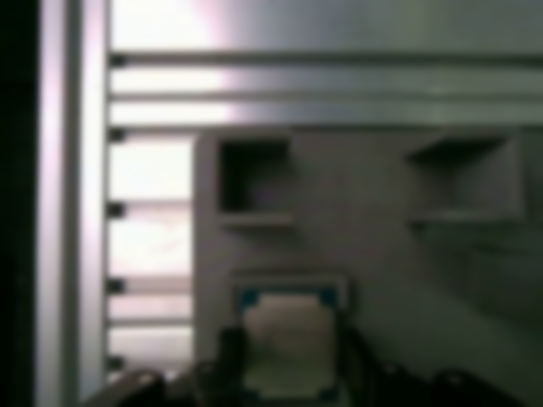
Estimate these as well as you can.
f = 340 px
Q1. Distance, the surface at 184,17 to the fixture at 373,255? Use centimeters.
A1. 16.1 centimeters

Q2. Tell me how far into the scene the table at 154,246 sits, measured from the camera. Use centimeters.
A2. 17.6 centimeters

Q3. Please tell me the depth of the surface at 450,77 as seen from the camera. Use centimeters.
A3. 18.2 centimeters

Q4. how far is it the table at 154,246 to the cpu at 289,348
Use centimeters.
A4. 8.5 centimeters

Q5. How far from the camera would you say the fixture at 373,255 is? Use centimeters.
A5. 17.1 centimeters

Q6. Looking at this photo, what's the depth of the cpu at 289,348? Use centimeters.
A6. 15.1 centimeters

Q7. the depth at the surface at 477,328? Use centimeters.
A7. 17.1 centimeters

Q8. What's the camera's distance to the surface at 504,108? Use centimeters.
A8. 18.2 centimeters

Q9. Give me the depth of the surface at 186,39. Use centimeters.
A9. 18.0 centimeters

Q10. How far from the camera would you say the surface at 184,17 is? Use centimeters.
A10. 18.0 centimeters

